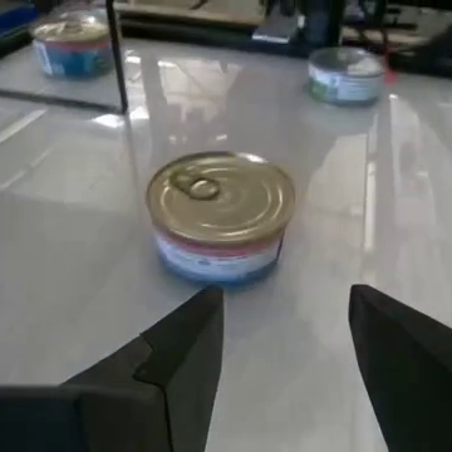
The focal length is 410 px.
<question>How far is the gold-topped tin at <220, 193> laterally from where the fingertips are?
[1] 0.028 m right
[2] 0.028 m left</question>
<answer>[2]</answer>
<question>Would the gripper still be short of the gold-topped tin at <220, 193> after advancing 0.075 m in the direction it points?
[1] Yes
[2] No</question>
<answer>[1]</answer>
